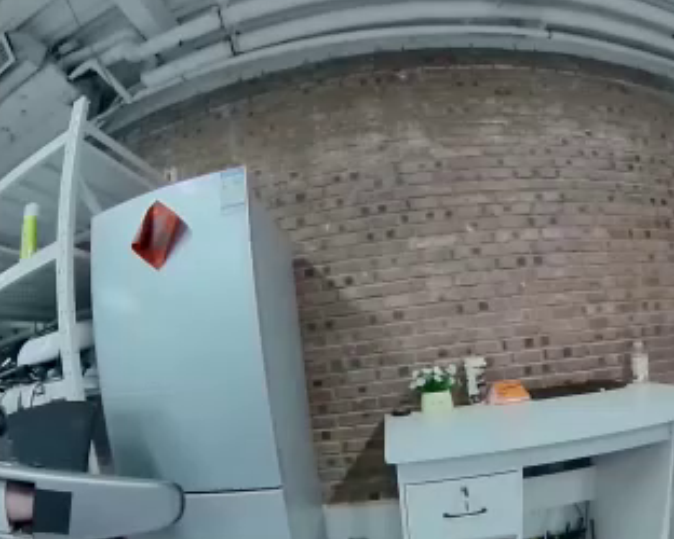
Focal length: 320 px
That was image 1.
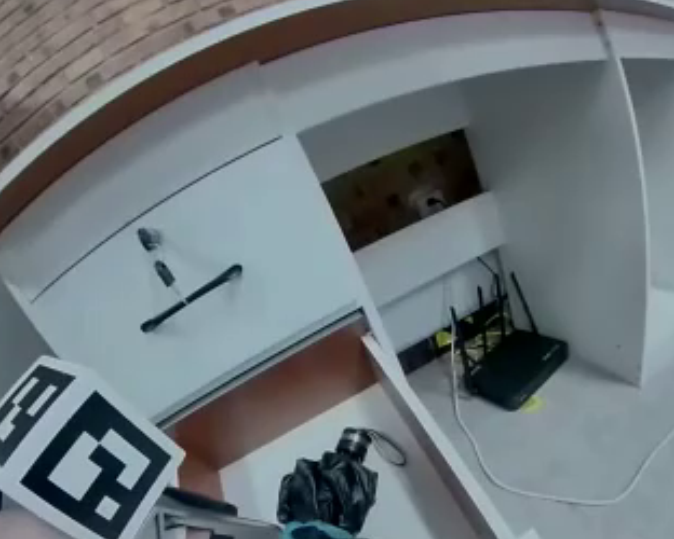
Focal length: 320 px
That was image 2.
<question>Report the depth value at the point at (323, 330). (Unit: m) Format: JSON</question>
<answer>{"result_m": 0.36}</answer>
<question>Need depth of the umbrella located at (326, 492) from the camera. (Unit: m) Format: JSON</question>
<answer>{"result_m": 0.28}</answer>
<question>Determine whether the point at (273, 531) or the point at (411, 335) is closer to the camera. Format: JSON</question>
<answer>{"result": "point at (273, 531)"}</answer>
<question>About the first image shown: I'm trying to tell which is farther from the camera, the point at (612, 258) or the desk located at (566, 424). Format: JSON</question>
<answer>{"result": "point at (612, 258)"}</answer>
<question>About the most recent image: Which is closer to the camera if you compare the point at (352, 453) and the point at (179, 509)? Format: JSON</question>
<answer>{"result": "point at (179, 509)"}</answer>
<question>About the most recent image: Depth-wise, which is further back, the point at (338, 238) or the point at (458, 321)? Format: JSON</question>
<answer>{"result": "point at (458, 321)"}</answer>
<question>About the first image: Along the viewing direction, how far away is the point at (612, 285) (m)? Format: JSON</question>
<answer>{"result_m": 1.22}</answer>
